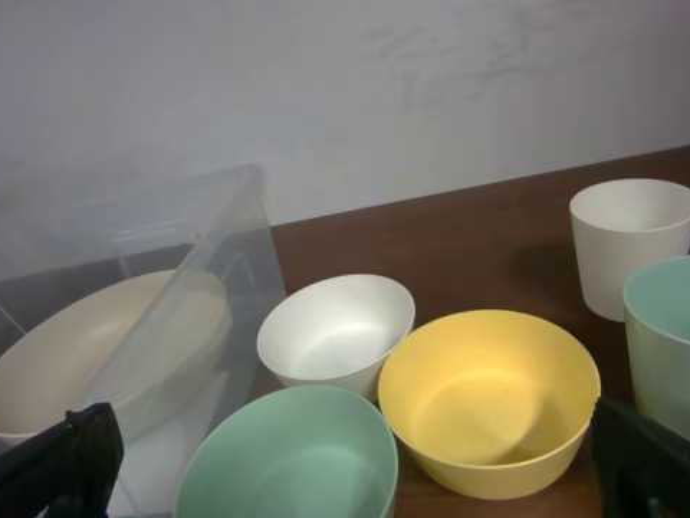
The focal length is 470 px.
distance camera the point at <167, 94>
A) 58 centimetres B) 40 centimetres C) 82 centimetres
A
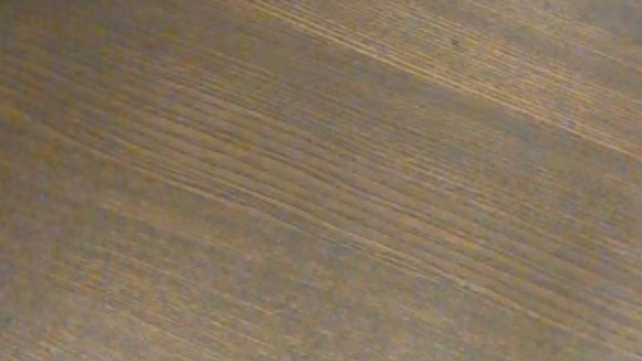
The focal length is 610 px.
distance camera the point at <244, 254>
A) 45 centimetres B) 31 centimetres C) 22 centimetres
B
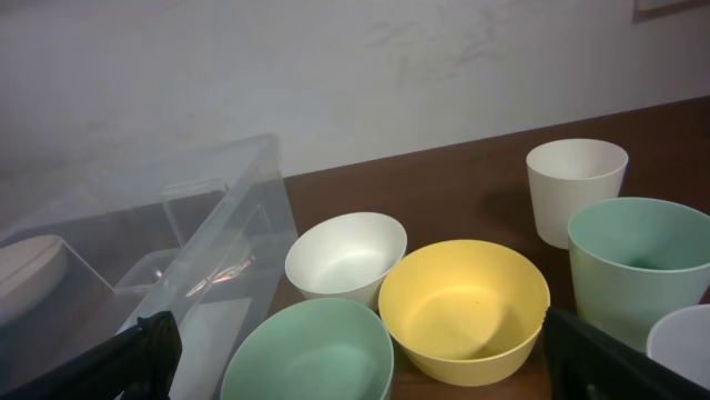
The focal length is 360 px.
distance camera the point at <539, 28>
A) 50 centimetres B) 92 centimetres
A
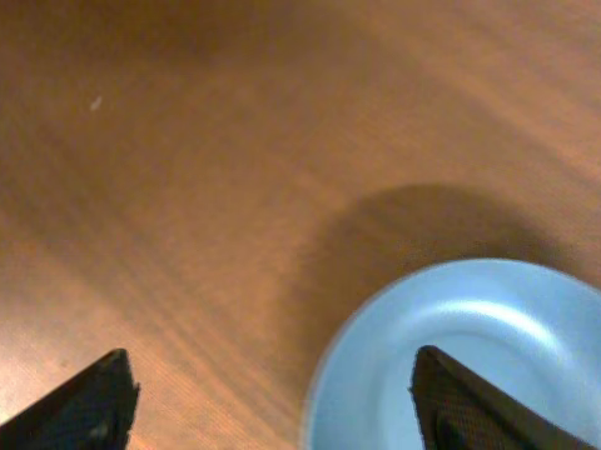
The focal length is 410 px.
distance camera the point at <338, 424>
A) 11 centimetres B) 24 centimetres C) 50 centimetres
B
